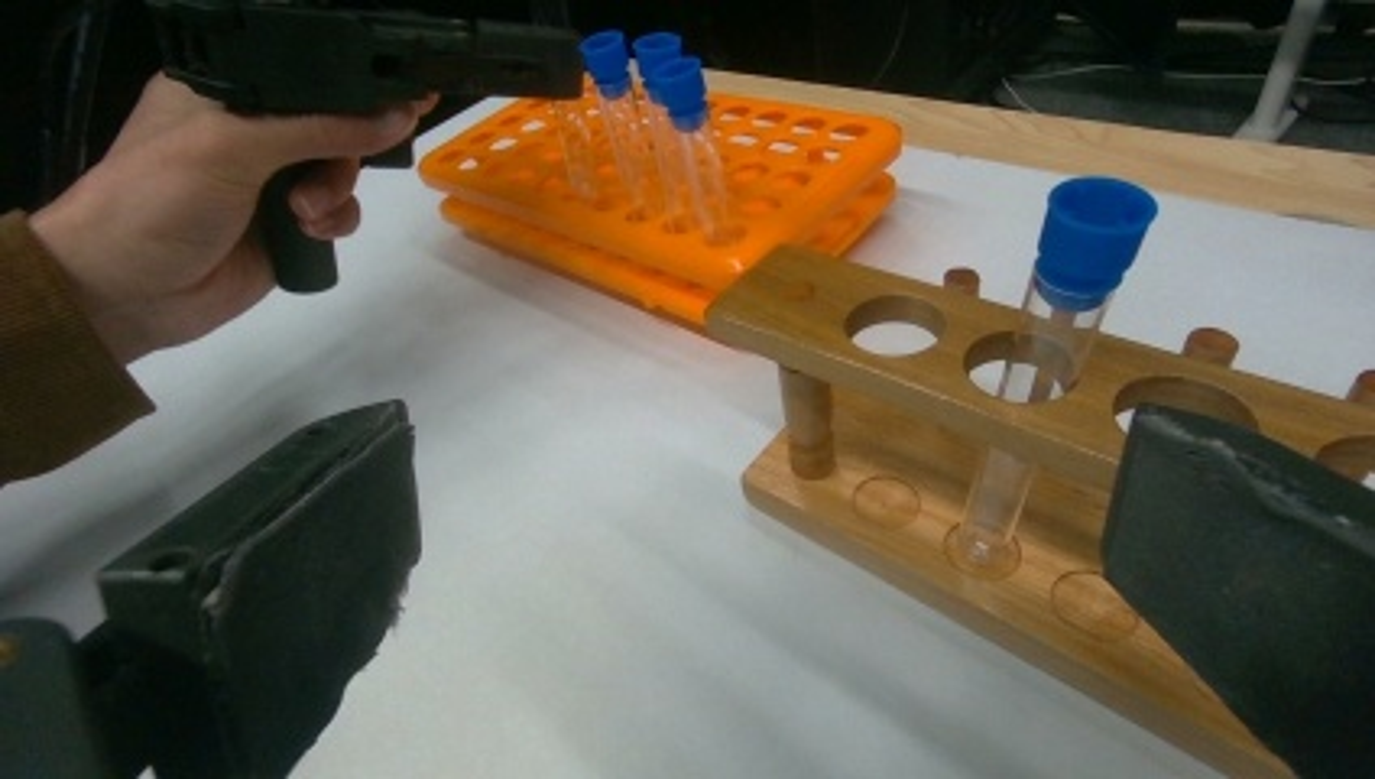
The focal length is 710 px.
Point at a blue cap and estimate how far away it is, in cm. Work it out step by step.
Location: (1100, 215)
Opposite edges: (1080, 308), (1107, 181)
Size in the image = √((1107 - 1080)² + (308 - 181)²) = 130 px
True size ≈ 2.2 cm
Distance from the camera = focal length × true size / size in the image = 710 × 2.2 / 130 = 12.0 cm
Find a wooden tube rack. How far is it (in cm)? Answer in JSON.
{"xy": [860, 478], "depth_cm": 22.2}
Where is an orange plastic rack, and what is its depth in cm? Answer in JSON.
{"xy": [809, 154], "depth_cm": 31.3}
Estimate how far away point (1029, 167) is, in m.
0.392
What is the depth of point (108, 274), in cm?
23.0
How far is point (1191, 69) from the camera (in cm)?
163.1
